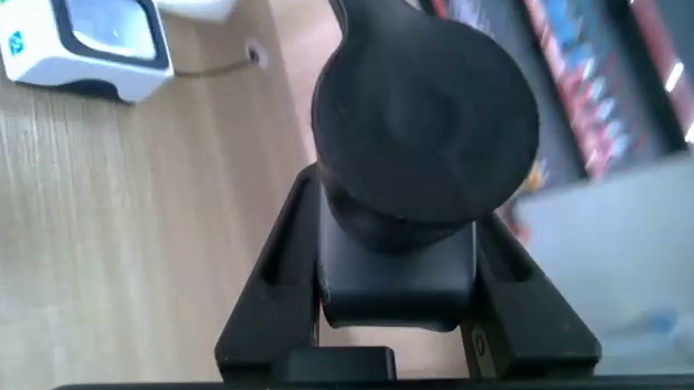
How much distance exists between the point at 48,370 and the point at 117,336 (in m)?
0.049

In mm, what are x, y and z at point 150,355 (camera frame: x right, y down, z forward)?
(-173, 141, 315)

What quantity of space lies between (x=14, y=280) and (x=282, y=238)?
0.897 ft

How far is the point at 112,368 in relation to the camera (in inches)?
11.25

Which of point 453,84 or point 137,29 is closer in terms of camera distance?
point 453,84

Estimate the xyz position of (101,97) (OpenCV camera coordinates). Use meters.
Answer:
(-0.238, -0.094, 0.345)

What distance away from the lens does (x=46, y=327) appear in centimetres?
25.9

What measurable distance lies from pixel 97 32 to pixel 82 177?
12.4 centimetres

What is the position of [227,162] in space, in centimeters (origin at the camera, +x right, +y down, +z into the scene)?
(-16.0, -4.3, 48.0)

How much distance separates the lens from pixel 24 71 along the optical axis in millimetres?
272

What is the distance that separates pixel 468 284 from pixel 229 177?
0.436 meters

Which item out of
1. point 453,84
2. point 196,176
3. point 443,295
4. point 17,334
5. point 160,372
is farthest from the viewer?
point 196,176

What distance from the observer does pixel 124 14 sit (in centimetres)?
32.8

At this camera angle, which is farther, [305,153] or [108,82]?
[305,153]

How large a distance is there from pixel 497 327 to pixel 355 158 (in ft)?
0.161

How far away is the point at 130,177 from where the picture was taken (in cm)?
34.9

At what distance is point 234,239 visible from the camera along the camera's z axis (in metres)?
0.446

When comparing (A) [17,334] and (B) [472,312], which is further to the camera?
(A) [17,334]

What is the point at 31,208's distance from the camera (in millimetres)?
272

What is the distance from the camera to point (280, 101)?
0.664 metres

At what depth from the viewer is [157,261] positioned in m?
0.347

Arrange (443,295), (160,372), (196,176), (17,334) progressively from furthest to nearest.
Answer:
1. (196,176)
2. (160,372)
3. (17,334)
4. (443,295)

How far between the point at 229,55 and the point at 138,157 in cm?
27.0
